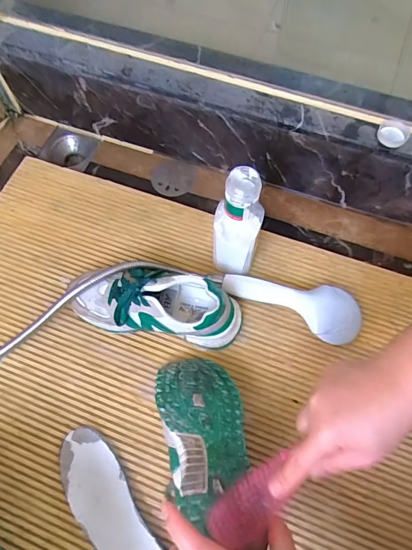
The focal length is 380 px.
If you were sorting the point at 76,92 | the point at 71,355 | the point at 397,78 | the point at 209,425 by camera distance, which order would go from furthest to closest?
the point at 397,78
the point at 76,92
the point at 71,355
the point at 209,425

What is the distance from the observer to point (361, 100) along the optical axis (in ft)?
1.784

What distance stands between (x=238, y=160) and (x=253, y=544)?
53.1 cm

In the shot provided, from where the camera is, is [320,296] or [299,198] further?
[299,198]

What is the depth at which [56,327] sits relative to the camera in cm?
56.1

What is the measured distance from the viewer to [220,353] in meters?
0.548

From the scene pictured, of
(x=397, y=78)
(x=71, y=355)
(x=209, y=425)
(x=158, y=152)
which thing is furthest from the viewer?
(x=397, y=78)

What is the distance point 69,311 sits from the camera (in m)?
0.570

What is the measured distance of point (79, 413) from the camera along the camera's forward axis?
51.7 centimetres

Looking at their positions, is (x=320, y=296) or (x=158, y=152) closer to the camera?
(x=320, y=296)

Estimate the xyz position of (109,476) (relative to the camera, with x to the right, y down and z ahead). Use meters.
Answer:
(-0.119, 0.250, 0.477)

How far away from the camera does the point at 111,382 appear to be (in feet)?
1.757

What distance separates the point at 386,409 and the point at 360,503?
9.18 inches

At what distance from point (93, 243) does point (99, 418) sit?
0.876ft

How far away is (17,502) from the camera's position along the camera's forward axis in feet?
1.569

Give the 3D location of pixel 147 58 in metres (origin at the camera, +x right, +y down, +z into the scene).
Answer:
(-0.088, -0.323, 0.574)

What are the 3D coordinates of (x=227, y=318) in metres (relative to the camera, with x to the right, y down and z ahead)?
(0.027, 0.056, 0.499)

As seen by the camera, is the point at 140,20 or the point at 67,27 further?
the point at 140,20

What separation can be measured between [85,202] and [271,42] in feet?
1.783

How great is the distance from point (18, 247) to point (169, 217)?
24.4cm

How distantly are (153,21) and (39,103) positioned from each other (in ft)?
1.229

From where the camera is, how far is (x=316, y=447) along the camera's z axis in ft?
1.087

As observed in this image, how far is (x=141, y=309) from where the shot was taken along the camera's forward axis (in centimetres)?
48.7
